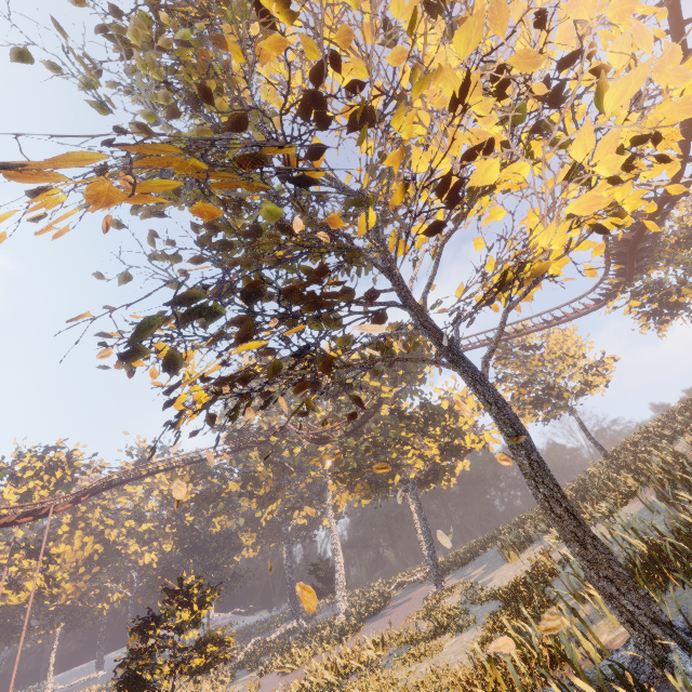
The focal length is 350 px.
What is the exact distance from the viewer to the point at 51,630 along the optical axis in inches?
2093

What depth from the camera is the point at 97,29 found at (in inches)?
293

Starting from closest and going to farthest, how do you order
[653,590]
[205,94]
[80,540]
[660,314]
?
[205,94], [653,590], [660,314], [80,540]

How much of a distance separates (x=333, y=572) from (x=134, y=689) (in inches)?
1147

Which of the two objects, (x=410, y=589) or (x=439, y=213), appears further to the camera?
(x=410, y=589)

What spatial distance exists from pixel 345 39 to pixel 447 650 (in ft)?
55.3

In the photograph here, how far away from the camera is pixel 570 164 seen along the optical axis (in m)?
5.61

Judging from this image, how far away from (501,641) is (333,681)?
17763 mm

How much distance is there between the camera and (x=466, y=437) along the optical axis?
89.9 ft

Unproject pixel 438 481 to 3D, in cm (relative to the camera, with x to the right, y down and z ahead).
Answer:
(818, 1201, 3062)

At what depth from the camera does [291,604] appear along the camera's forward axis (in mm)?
48188

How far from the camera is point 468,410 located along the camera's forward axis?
5.94m

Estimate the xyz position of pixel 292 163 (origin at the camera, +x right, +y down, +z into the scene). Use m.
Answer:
(-0.89, -3.03, 5.75)

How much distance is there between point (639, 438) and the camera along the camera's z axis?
26.1m

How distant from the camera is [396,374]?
105 ft

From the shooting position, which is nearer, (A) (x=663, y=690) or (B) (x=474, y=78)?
(B) (x=474, y=78)

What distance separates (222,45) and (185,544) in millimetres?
67437

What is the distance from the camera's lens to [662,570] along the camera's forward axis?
8305 mm

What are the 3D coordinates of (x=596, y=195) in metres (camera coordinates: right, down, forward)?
(3.65, -2.20, 5.05)

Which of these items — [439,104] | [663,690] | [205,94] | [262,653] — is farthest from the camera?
[262,653]

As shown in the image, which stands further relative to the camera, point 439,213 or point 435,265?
point 439,213

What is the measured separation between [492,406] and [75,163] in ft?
21.0

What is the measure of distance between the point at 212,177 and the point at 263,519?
67.2 metres
